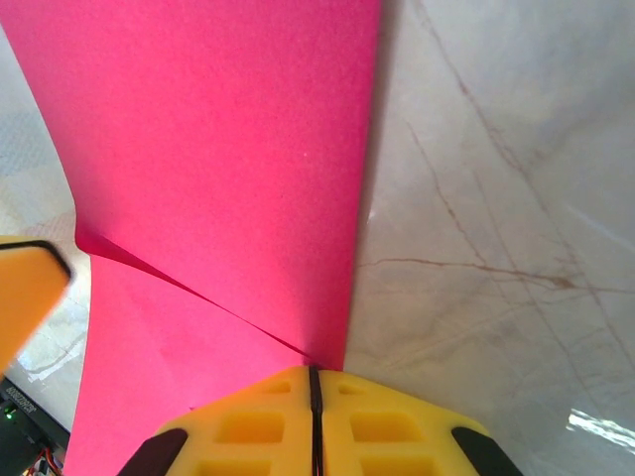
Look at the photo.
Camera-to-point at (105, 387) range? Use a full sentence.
The camera is separated from the point at (105, 387) by 19.1 centimeters.
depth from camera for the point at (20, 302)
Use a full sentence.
Measured from the camera, the point at (20, 302) is 10.1 centimeters away.
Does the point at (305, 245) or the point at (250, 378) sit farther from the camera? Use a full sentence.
Of the two, the point at (305, 245) and the point at (250, 378), the farther is the point at (250, 378).
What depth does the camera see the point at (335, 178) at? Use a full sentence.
The depth of the point at (335, 178) is 6.2 centimeters.
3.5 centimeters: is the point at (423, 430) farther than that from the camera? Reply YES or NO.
YES.
